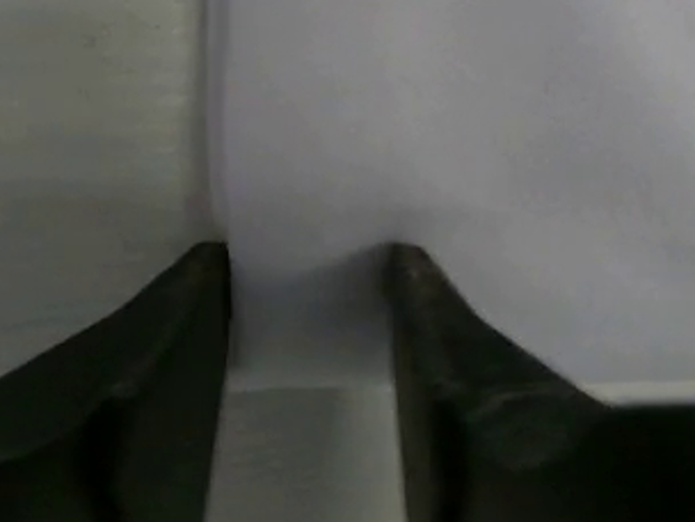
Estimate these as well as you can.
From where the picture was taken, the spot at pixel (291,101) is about 138 millimetres away.
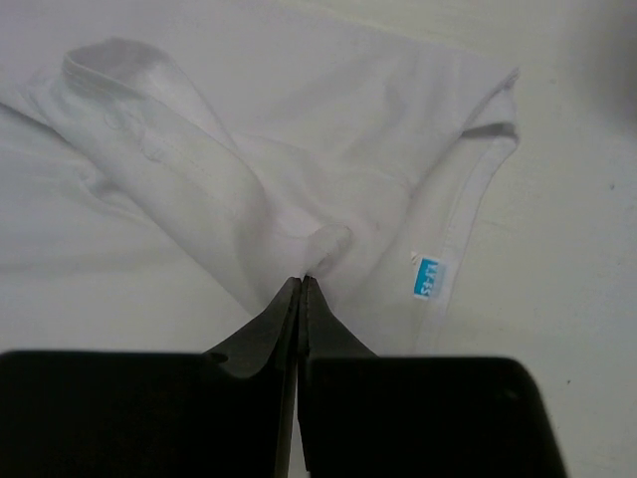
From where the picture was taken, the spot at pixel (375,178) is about 212 millimetres away.
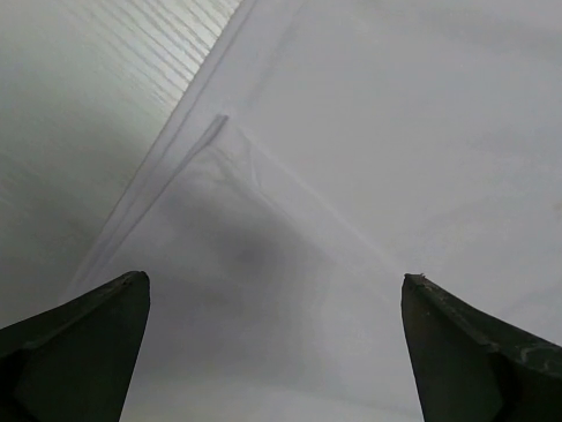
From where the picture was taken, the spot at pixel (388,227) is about 231 millimetres away.
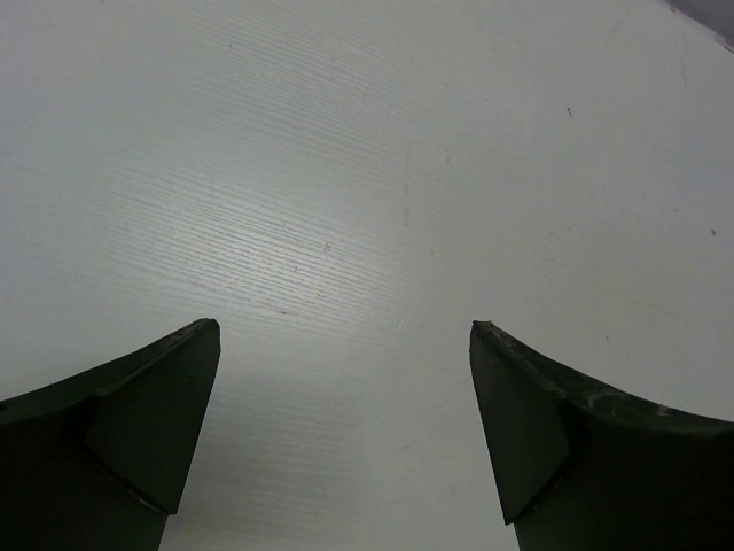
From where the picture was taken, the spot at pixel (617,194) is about 403 millimetres away.
